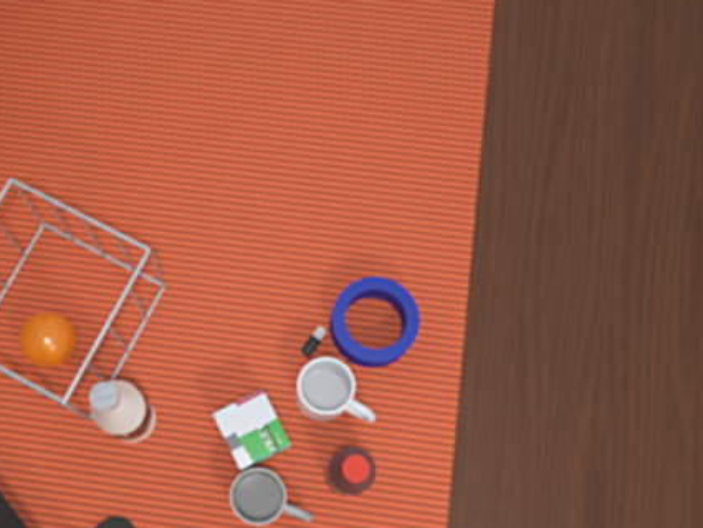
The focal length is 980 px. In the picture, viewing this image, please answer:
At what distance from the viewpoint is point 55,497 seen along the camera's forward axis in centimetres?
118.5

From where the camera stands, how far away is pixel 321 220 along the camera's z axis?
4.293ft

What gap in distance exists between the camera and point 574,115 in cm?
217.1

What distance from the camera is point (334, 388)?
49.17 inches

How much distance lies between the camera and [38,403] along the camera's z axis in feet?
3.980

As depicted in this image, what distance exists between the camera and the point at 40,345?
1.169m

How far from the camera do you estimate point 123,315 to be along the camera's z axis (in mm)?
1252
